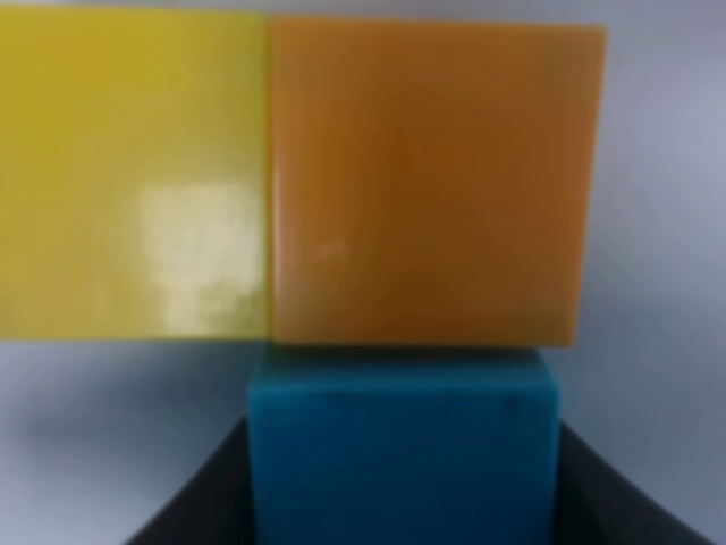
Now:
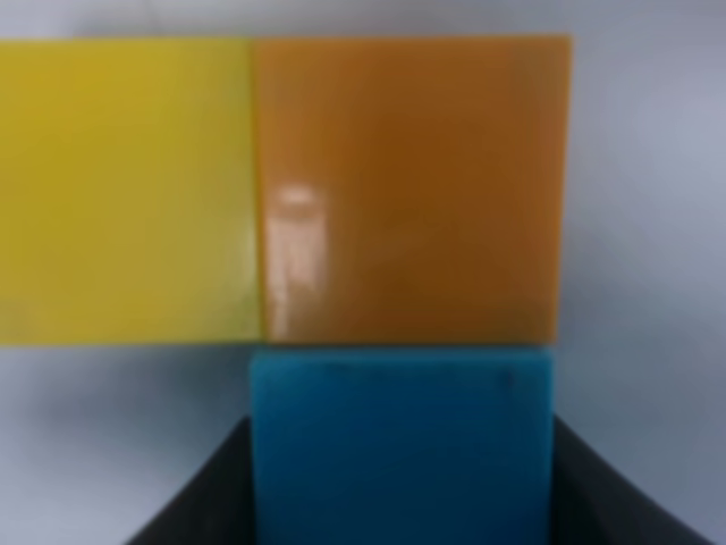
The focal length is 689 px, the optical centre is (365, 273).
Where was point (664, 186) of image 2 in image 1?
[704, 138]
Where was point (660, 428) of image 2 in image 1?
[688, 405]
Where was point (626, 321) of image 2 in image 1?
[656, 287]
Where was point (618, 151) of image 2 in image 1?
[656, 96]
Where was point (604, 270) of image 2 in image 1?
[634, 229]
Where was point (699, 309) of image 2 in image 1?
out of view
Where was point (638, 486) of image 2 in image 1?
on the gripper
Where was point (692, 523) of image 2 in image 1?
on the gripper
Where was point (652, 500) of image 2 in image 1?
on the gripper
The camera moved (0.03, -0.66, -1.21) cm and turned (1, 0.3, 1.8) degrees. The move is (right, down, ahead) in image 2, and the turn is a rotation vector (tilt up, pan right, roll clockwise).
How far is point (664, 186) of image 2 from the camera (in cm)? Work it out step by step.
Match in image 1: (704, 138)
Lens distortion: small
With the camera's turn undone = (704, 138) rotated by (-1, -0.3, -1.8) degrees = (694, 140)
Disparity in y = 140 - 186 = -46 px
Pixels from centre = 140 - 273 = -133 px
Depth = (focal length * move down - pixels from centre * move ahead) / disparity = (689 * (-0.66) - (-133) * (-1.21)) / (-46) = (-454.74 - 160.93) / (-46) = -615.67 / (-46) = 13.4 cm
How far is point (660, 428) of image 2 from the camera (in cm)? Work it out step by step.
Match in image 1: (688, 405)
Lens distortion: small
With the camera's turn undone = (688, 405) rotated by (-1, -0.3, -1.8) degrees = (689, 407)
Disparity in x = 689 - 660 = 29 px
Pixels from centre = 689 - 365 = 324 px
Depth = (focal length * move right - pixels from centre * move ahead) / disparity = (689 * 0.03 - 324 * (-1.21)) / 29 = (20.67 - (-392.04)) / 29 = 412.71 / 29 = 14.2 cm
